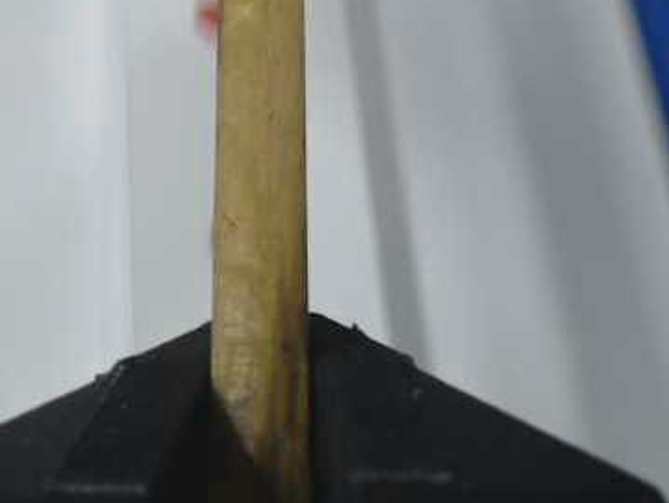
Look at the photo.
<question>Report the point-to-point distance between the surface at (489, 107) and the surface at (200, 274).</question>
<answer>~9.0 cm</answer>
<question>how far apart the surface at (94, 69) and the surface at (668, 185)</question>
<answer>~14.3 cm</answer>
<question>Which of the surface at (200, 274) and the surface at (660, 114) is the camera farther from?</question>
<answer>the surface at (660, 114)</answer>
